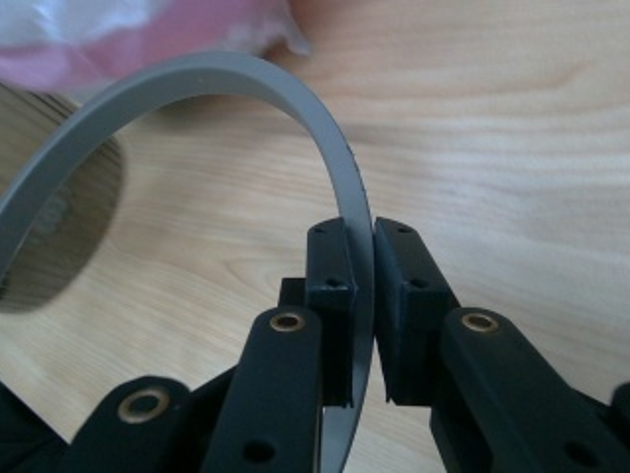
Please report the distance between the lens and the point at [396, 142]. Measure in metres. about 0.219 metres
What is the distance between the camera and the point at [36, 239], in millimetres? about 281 millimetres
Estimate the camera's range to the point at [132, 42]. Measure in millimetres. about 181 millimetres
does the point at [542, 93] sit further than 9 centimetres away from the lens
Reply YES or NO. YES
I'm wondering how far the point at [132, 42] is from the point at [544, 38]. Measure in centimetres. about 18.7 centimetres
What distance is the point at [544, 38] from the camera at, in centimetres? about 20.0 centimetres
